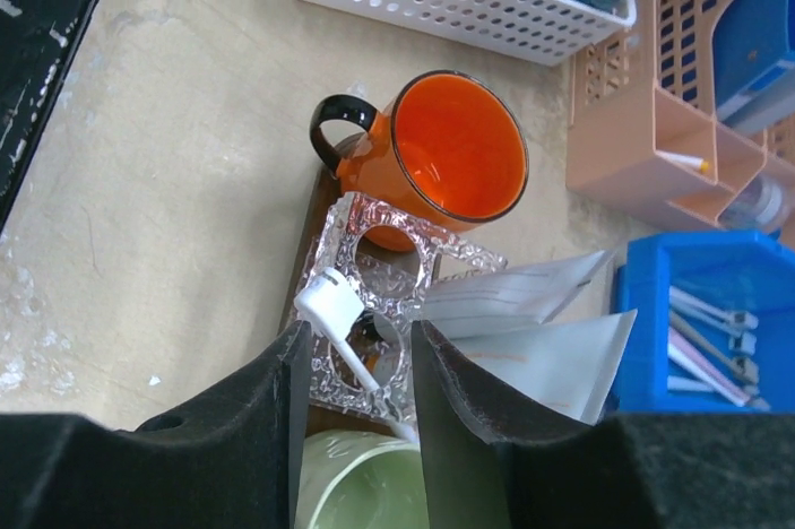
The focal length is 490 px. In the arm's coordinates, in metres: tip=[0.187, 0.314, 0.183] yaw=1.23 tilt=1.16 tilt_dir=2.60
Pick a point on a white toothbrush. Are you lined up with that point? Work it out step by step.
White toothbrush: pixel (330, 305)
Where the gripper would land if lowered straight down: (244, 360)
Offset right in the picture ≈ 0.008 m
Offset up in the picture ≈ 0.016 m
Picture right, in the arm's axes = (cos(yaw), sin(yaw)) = (cos(1.23), sin(1.23)) = (0.334, 0.942)
Picture up, in the arm's axes = (-sin(yaw), cos(yaw)) = (-0.942, 0.334)
Move = offset right × picture right + offset up × picture up = 0.008 × (0.334, 0.942) + 0.016 × (-0.942, 0.334) = (-0.012, 0.013) m
Target = tip + move = (0.187, 0.314) + (-0.012, 0.013) = (0.175, 0.327) m
Length of the move = √((-0.012)² + 0.013²) = 0.018 m
Lined up (within 0.02 m)? 0.018 < 0.02, so yes
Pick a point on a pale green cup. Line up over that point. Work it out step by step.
Pale green cup: pixel (364, 497)
Where the gripper would land if lowered straight down: (244, 360)
Offset right in the picture ≈ 0.058 m
Offset up in the picture ≈ -0.076 m
Picture right, in the arm's axes = (cos(yaw), sin(yaw)) = (cos(1.23), sin(1.23)) = (0.334, 0.942)
Picture up, in the arm's axes = (-sin(yaw), cos(yaw)) = (-0.942, 0.334)
Move = offset right × picture right + offset up × picture up = 0.058 × (0.334, 0.942) + (-0.076) × (-0.942, 0.334) = (0.091, 0.029) m
Target = tip + move = (0.187, 0.314) + (0.091, 0.029) = (0.278, 0.343) m
Length of the move = √(0.091² + 0.029²) = 0.096 m
Already lined up (within 0.02 m)? 0.096 ≥ 0.02, so no
